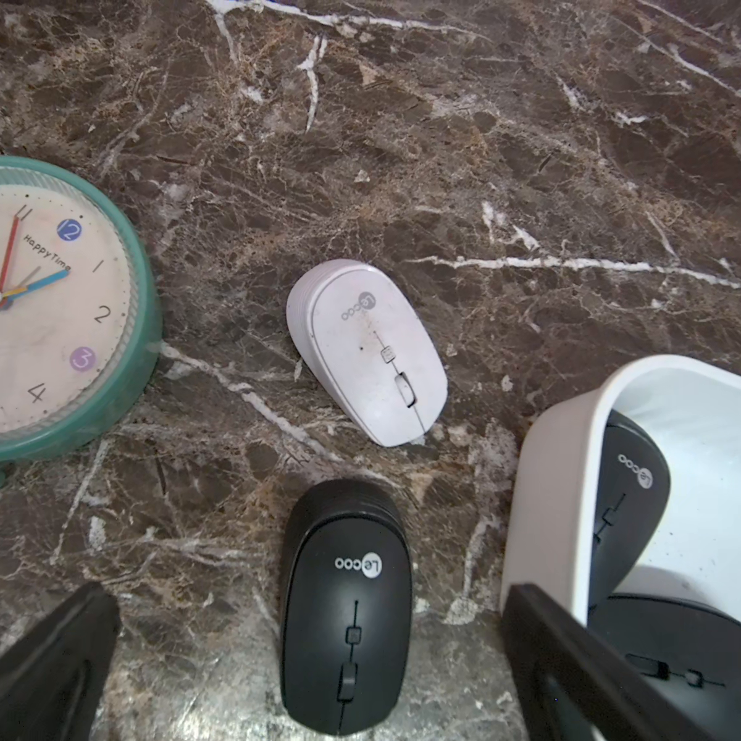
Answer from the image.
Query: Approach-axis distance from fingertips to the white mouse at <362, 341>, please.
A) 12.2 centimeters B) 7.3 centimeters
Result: A)
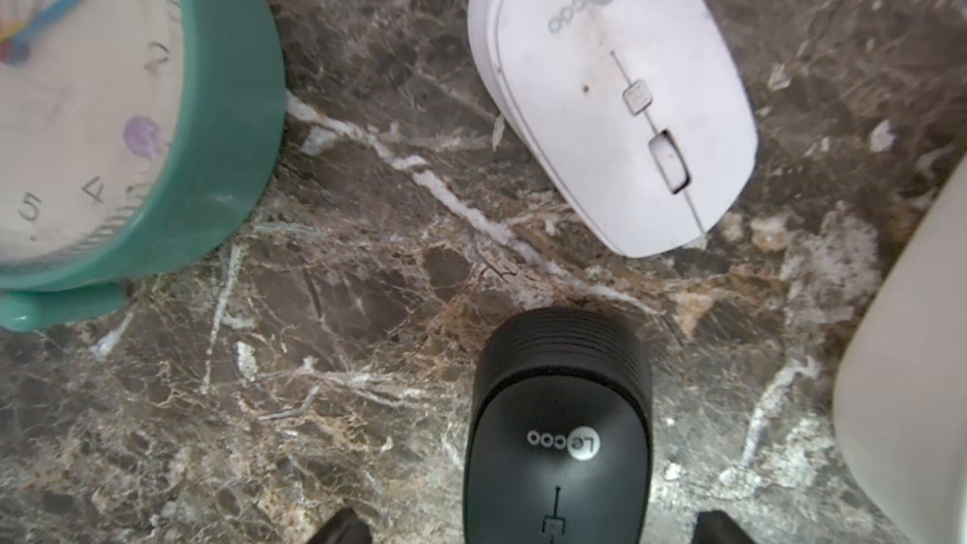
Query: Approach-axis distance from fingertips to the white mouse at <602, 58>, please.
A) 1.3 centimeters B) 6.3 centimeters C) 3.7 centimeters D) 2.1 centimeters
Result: B)
